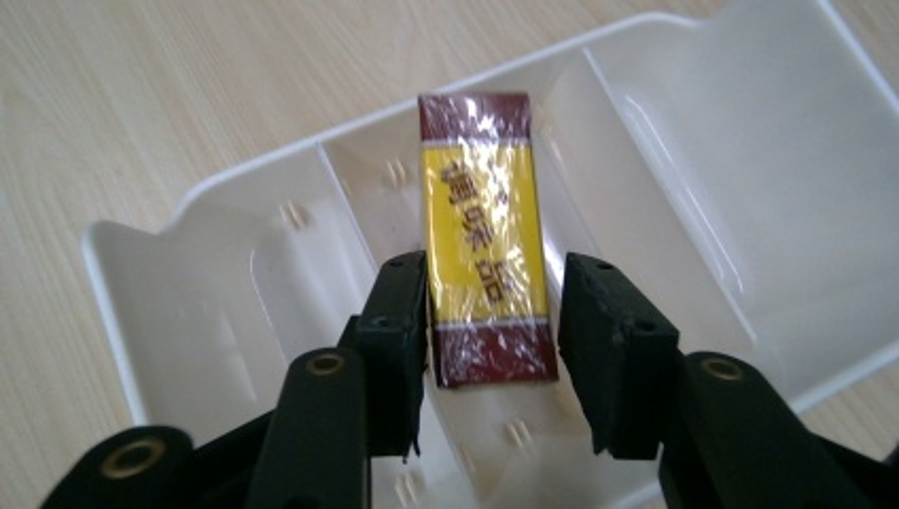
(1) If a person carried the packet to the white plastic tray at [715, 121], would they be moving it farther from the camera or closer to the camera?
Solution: farther
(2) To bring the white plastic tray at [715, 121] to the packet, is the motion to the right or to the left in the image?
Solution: left
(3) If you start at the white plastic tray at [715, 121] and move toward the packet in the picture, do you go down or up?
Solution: down
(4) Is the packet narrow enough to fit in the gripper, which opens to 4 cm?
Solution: yes
